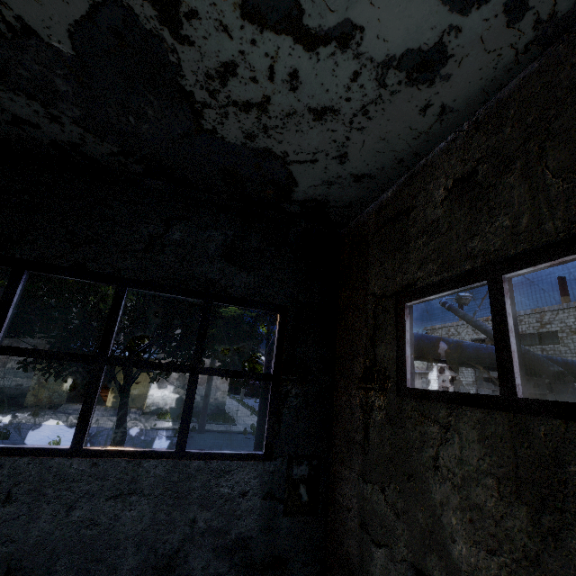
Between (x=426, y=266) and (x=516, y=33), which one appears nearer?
(x=516, y=33)

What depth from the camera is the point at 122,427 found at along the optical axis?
9000mm

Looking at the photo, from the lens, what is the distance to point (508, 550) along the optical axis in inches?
85.0

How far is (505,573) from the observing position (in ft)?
7.07

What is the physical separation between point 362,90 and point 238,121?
5.01ft

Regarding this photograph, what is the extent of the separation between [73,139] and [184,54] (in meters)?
2.49

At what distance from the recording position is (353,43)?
2703mm

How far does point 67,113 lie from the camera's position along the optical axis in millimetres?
3826

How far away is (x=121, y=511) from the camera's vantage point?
3.74 meters

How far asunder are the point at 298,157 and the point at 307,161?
156 mm

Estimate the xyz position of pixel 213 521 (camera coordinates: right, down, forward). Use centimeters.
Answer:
(-104, 327, 404)

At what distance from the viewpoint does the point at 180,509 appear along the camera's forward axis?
395 cm

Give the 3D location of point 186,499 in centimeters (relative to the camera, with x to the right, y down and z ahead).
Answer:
(-141, 294, 400)

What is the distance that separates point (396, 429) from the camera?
3.49 meters

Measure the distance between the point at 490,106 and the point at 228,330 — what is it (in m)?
9.01

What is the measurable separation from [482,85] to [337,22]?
163 cm

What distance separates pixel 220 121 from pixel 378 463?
4.82m

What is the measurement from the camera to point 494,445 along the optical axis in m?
2.39

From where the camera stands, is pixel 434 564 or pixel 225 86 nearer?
pixel 434 564

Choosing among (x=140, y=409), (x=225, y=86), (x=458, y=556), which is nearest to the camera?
(x=458, y=556)

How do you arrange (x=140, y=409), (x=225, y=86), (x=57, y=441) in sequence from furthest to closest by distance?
(x=140, y=409), (x=57, y=441), (x=225, y=86)

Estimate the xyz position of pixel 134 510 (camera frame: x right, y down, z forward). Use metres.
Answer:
(-2.02, 2.93, 3.79)

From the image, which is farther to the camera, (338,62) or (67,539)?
(67,539)
